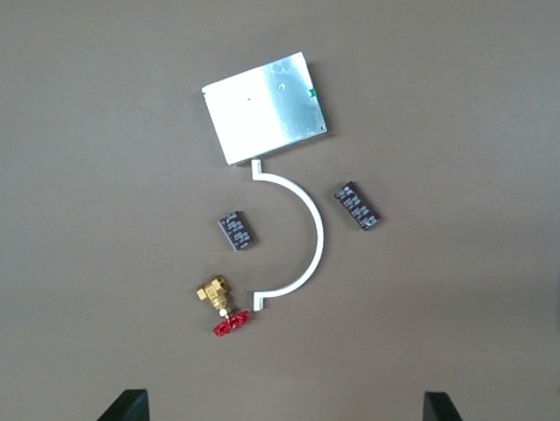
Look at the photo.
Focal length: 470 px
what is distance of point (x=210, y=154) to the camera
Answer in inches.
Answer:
Close to 24.7 in.
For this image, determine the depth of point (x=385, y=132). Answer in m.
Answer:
Depth: 0.598 m.
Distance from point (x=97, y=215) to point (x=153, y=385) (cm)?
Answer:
Approximately 25.1 cm.
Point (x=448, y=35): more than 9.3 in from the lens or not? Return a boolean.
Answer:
True
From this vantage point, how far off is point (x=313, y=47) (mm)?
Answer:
Looks like 600 mm.
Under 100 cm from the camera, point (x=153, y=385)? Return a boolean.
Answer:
True
